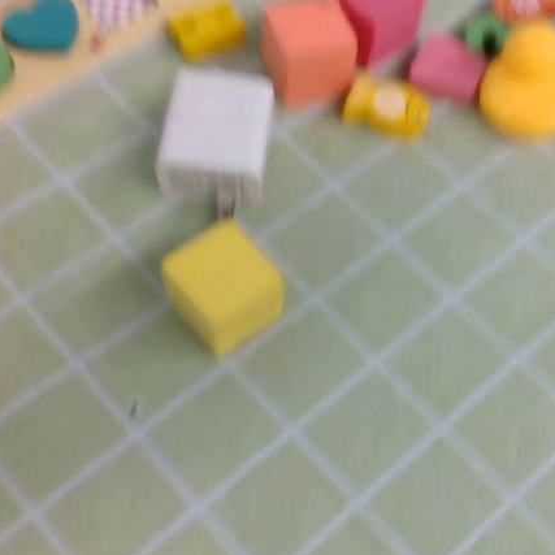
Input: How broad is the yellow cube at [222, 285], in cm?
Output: 4.5 cm.
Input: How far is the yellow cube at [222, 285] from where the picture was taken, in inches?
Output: 12.9 in.
